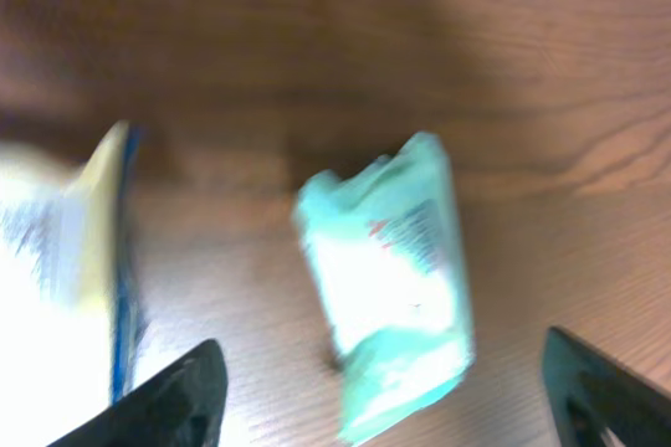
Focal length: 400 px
The distance from the fingertips to the packet at column 59, row 306 is 8.1 centimetres.
